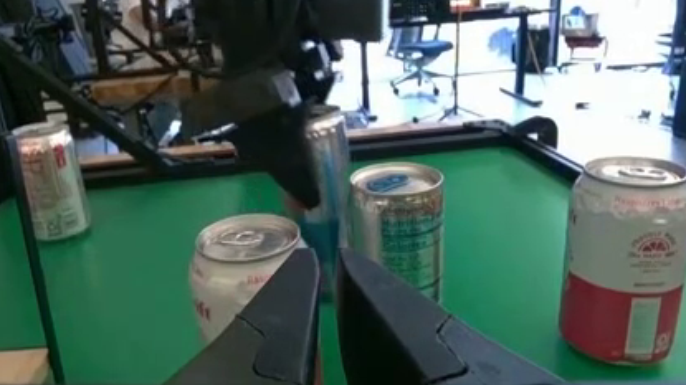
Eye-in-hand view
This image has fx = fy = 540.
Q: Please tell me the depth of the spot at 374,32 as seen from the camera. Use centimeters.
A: Estimated at 32.9 cm.
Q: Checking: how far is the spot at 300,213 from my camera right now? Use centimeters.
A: That's 35.2 cm.
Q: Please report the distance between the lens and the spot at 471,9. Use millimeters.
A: I'd say 4160 mm.
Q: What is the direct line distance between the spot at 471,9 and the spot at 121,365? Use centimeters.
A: approx 423.0 cm
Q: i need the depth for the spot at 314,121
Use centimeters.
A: It's about 33.5 cm away.
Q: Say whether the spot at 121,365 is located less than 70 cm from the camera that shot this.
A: yep
